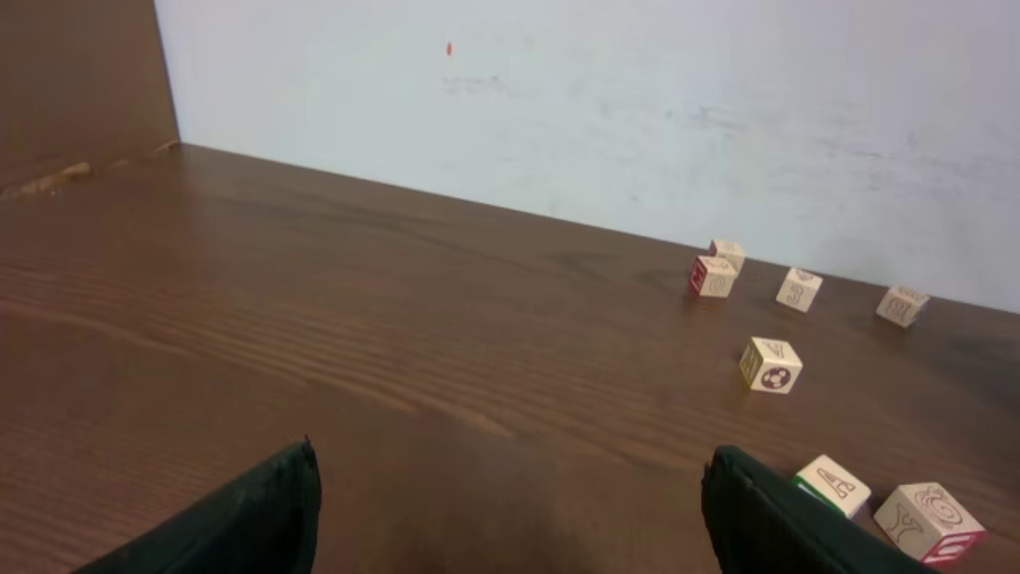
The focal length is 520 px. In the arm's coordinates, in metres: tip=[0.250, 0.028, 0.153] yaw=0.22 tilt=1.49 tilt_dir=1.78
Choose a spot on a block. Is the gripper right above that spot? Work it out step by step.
Block: at (770, 361)
Where the gripper would land: below the picture
Error right in the picture ≈ 0.210 m
Error up in the picture ≈ 0.235 m
Picture right, in the arm's axes = (cos(yaw), sin(yaw)) = (cos(0.22), sin(0.22)) = (0.976, 0.218)
Picture up, in the arm's axes = (-sin(yaw), cos(yaw)) = (-0.218, 0.976)
Move = error right · picture right + error up · picture up = 0.210 · (0.976, 0.218) + 0.235 · (-0.218, 0.976) = (0.154, 0.275) m
Goal = tip + move = (0.250, 0.028) + (0.154, 0.275) = (0.404, 0.303) m
Distance to move = √(0.154² + 0.275²) = 0.315 m
Lined up (within 0.02 m)? 0.315 ≥ 0.02, so no
